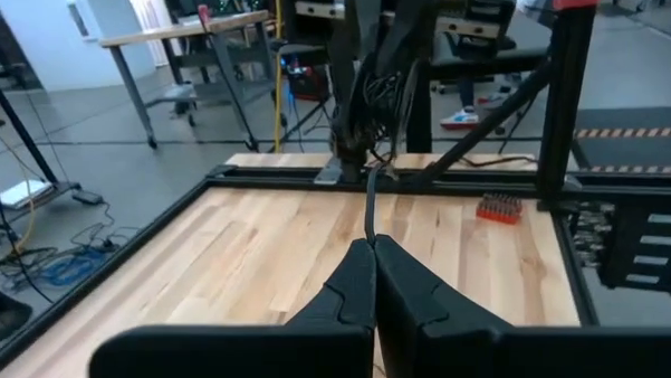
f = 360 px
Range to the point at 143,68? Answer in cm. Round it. Around 454cm
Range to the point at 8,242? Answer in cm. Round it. Around 231cm
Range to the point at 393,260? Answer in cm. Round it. Around 9cm
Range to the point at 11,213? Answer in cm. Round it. Around 239cm
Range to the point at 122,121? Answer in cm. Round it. Around 420cm
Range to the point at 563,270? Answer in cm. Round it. Around 50cm
